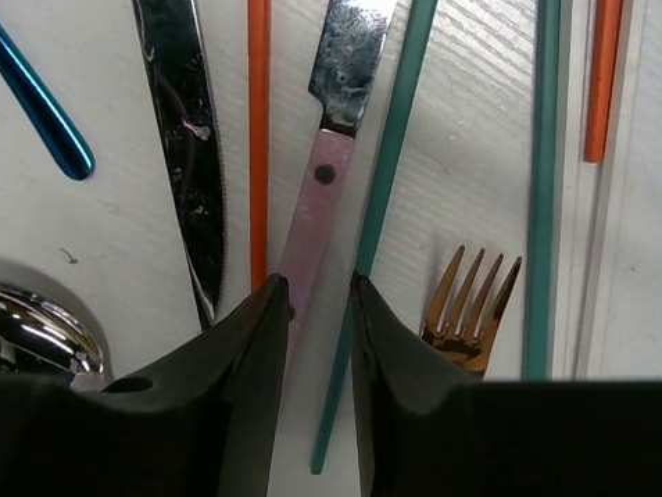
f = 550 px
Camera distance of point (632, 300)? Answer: Approx. 17.1cm.
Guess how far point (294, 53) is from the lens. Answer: Approx. 15.4cm.
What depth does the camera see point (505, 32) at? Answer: Approx. 14.8cm.
